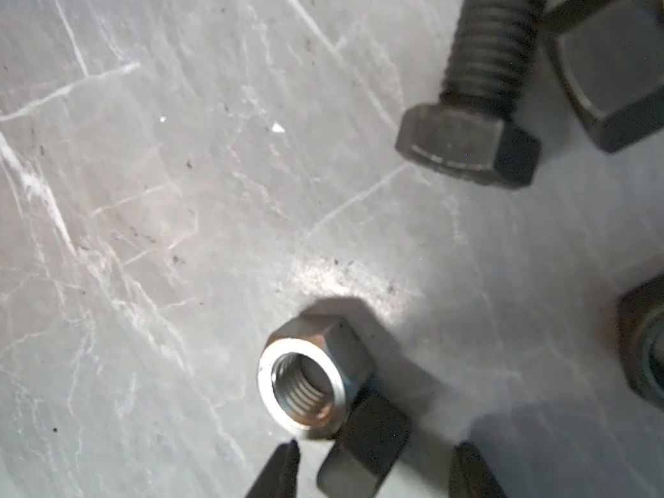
If I'm looking through this camera, how far away is the silver nut at column 306, row 385 (cm)? Roughly is fine. Digits only.
11
ok so pixel column 240, row 162 and pixel column 54, row 75, which one is further away from the camera in this shot
pixel column 54, row 75
Is pixel column 189, row 333 more in the foreground than pixel column 164, row 6? (Y/N)
N
How far away from the viewer does pixel column 261, row 260 sit (cm)? Roughly is fine. Digits only.
11
Estimate the distance between the camera and pixel column 393, row 215. [cm] Roughly is fine. Digits only.
9
what depth is pixel column 122, row 41 at
[cm] Roughly is fine. Digits only.
12
Distance from the silver nut at column 306, row 385 to pixel column 240, row 162 (cm)? Roughly is fine. Digits only.
5
